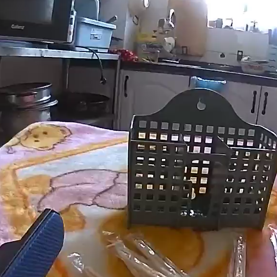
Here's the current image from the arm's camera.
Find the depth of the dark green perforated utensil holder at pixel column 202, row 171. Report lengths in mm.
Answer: about 342 mm
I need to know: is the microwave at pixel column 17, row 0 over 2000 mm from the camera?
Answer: no
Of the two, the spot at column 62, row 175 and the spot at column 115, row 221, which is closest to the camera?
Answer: the spot at column 115, row 221
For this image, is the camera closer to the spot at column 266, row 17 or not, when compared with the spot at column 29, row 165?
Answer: no
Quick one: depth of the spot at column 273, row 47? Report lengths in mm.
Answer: about 1948 mm
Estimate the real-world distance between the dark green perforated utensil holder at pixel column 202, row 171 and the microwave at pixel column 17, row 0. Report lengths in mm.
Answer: about 798 mm
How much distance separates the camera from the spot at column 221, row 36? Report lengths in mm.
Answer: about 2089 mm
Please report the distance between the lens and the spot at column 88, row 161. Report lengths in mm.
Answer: about 552 mm
